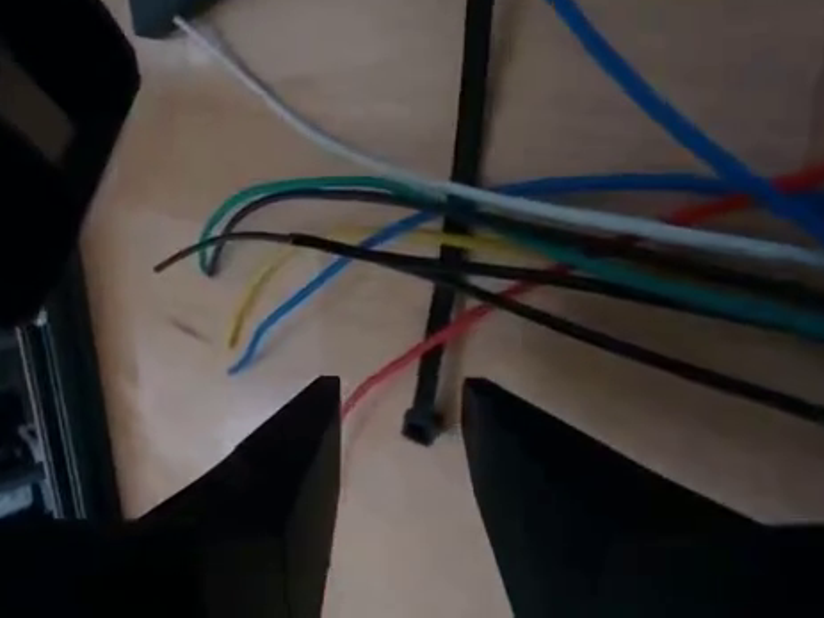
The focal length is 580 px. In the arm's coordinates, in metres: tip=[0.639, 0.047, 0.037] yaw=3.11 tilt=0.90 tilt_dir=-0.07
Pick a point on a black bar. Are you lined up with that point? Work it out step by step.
Black bar: at (420, 419)
Going straight down, the gripper lands at: (483, 372)
Offset right in the image ≈ -0.015 m
Offset up in the image ≈ -0.016 m
Image right, in the arm's axes = (cos(yaw), sin(yaw)) = (cos(3.11), sin(3.11)) = (-1.000, 0.032)
Image up, in the arm's axes = (-sin(yaw), cos(yaw)) = (-0.032, -1.000)
Move = offset right × image right + offset up × image up = -0.015 × (-1.000, 0.032) + (-0.016) × (-0.032, -1.000) = (0.016, 0.016) m
Target = tip + move = (0.639, 0.047) + (0.016, 0.016) = (0.655, 0.063) m
Length of the move = √(0.016² + 0.016²) = 0.023 m
Lined up (within 0.02 m)? 0.023 ≥ 0.02, so no
